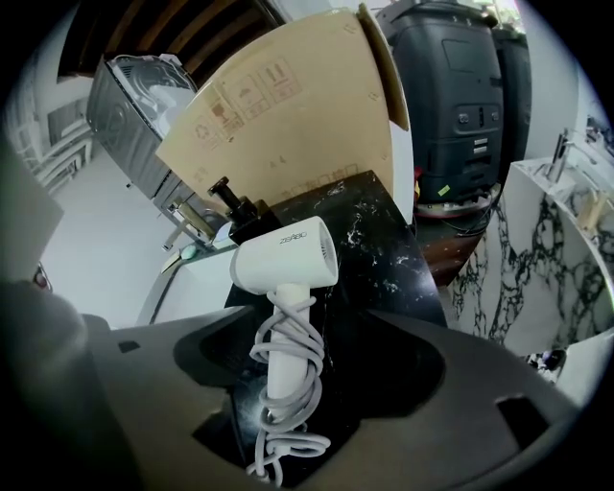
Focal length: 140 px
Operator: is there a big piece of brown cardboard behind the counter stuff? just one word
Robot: yes
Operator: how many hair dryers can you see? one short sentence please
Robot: there is one hair dryer.
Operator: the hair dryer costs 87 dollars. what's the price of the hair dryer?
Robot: 87 dollars
Operator: i need the depth for the dark pump bottle at (x=236, y=203)
Robot: About 21.0 cm.
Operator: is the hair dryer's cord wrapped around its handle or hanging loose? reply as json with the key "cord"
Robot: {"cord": "wrapped around the handle"}
